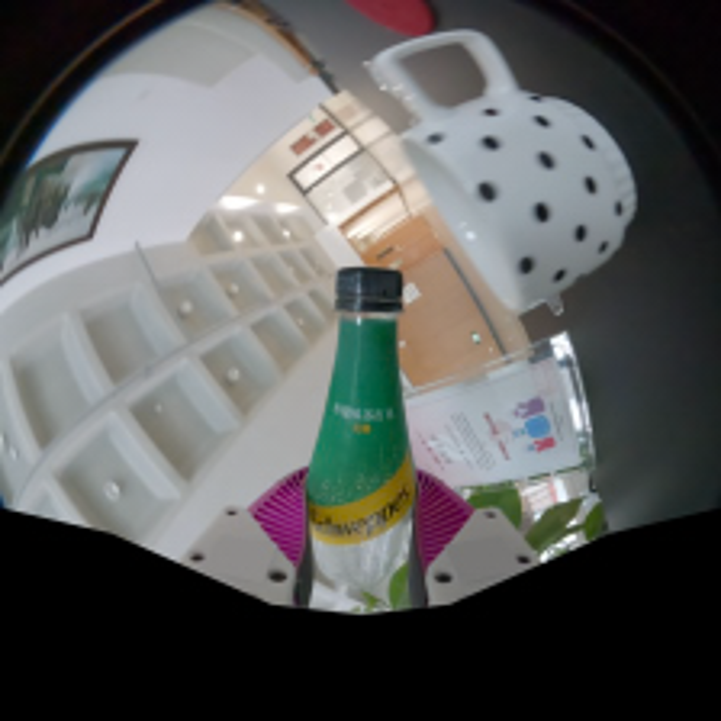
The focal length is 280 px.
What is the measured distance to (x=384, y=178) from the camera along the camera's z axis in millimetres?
6136

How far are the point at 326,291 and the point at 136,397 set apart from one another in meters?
5.21

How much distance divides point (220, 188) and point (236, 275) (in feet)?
5.64

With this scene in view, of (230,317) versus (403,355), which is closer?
(230,317)

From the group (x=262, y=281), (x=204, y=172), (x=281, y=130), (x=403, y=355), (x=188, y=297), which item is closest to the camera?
(x=204, y=172)

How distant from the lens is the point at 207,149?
1866 millimetres

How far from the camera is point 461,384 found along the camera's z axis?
0.35m

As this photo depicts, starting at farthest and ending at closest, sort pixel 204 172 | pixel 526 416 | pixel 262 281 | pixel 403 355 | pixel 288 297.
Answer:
pixel 403 355 > pixel 288 297 > pixel 262 281 > pixel 204 172 > pixel 526 416

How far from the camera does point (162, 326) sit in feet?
8.30

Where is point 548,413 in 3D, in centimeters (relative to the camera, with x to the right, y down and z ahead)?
(24.5, 7.0, 30.2)

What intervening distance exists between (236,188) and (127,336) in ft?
13.66

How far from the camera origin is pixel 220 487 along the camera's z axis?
2.17 meters

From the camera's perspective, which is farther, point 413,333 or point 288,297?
point 413,333

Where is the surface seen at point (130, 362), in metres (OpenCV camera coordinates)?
(-2.422, 0.025, 2.196)

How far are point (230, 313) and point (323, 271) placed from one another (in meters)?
3.89

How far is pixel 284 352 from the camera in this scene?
447.8 centimetres

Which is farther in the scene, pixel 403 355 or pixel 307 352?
pixel 403 355

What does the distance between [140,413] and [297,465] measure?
1.91 metres

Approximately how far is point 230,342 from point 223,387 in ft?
2.40

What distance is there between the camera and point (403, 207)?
249.05 inches

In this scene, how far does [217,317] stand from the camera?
3.52 m

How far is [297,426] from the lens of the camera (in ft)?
11.41

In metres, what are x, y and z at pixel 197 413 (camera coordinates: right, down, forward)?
(-1.820, 0.601, 2.728)
